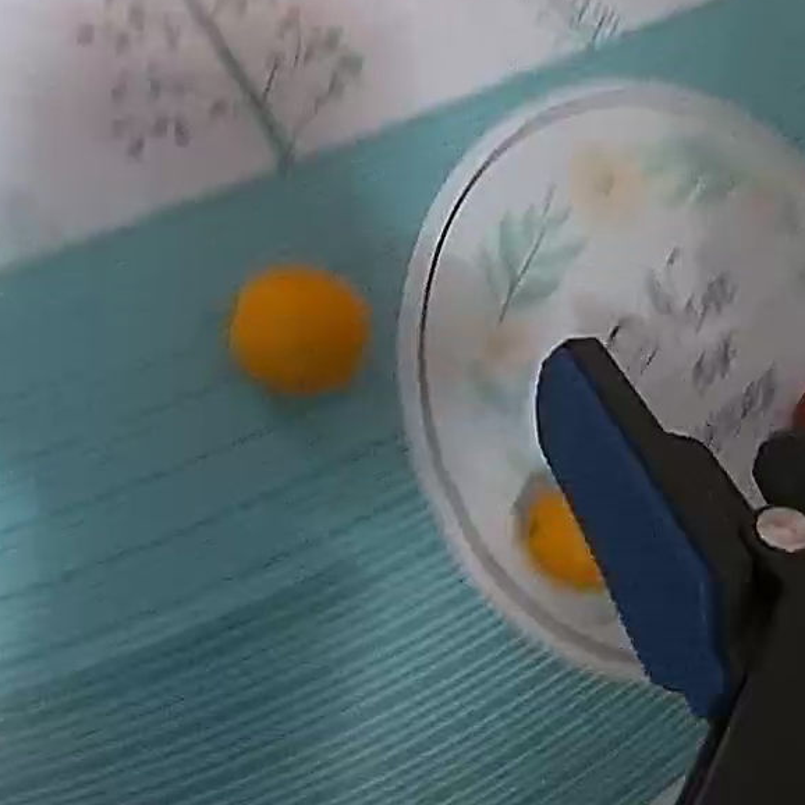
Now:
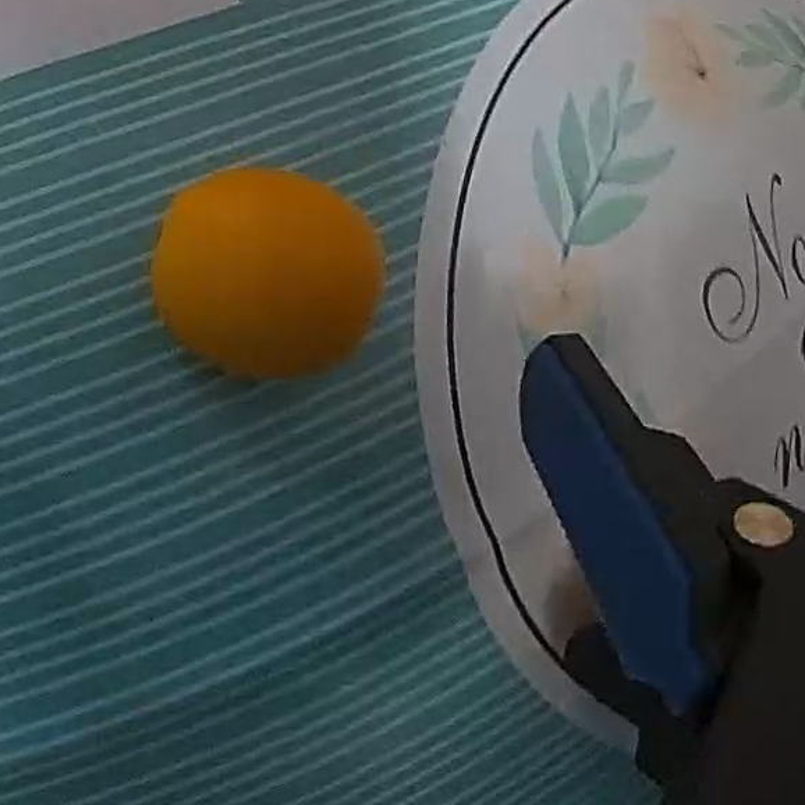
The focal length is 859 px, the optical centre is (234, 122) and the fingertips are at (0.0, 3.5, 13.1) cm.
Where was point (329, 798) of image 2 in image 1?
[345, 679]
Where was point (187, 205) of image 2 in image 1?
[250, 289]
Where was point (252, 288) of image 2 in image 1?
[290, 342]
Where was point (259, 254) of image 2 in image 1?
[295, 320]
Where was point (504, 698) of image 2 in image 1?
[475, 609]
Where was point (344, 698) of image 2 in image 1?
[360, 603]
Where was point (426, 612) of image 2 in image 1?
[410, 547]
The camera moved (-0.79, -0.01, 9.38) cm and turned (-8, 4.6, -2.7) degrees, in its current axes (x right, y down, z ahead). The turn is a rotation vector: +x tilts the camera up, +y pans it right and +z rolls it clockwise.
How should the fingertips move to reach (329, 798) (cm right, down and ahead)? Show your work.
Same point in image 1: (345, 679)
Lens distortion: too large to triangulate
Depth by eye ≈ 11.5 cm
Right of the camera ≈ 1.7 cm
Down from the camera ≈ 11.8 cm
Offset = (right, down, depth) - fingertips = (1.7, 11.8, 11.5) - (0.0, 3.5, 13.1) = (1.7, 8.3, -1.6) cm
If I closed now, would that point be between the fingertips? no
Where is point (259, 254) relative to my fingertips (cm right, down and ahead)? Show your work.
Same point in image 1: (295, 320)
Lens distortion: small
Corrected for the turn = (295, 320) rotated by (8, -4.6, 2.7) degrees = (219, 198)
Disparity in y = 198 - 254 = -56 px
Pixels from centre = 198 - 122 = 76 px
Depth = (focal length × move down - pixels from centre × move ahead) / disparity = (859 × (-0.01) - 76 × 9.38) / (-56) = (-8.59 - 712.88) / (-56) = -721.47 / (-56) = 12.9 cm
Right of the camera = (x - centre x) × depth / focal length = (259 - 234) × 12.9 / 859 = 0.4 cm
Down from the camera = (y - centre y) × depth / focal length = (254 - 122) × 12.9 / 859 = 2.0 cm
Offset = (right, down, depth) - fingertips = (0.4, 2.0, 12.9) - (0.0, 3.5, 13.1) = (0.4, -1.5, -0.2) cm
If I closed now, would that point be between the fingertips? maybe
